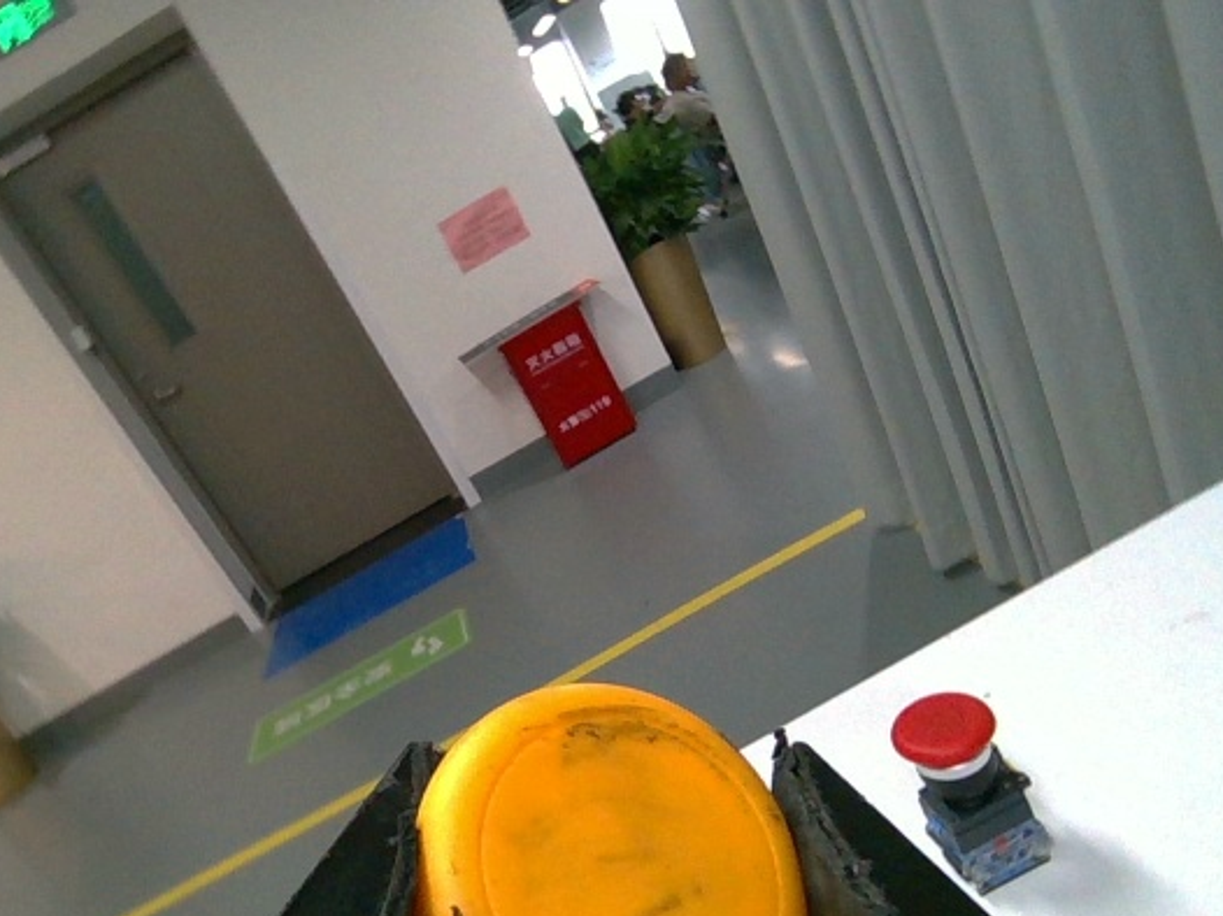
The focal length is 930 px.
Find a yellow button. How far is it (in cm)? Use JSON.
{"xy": [610, 893], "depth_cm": 7.9}
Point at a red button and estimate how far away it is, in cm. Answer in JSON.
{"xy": [940, 731], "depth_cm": 35.4}
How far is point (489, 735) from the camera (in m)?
0.087
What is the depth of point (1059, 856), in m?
0.371
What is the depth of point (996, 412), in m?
1.284
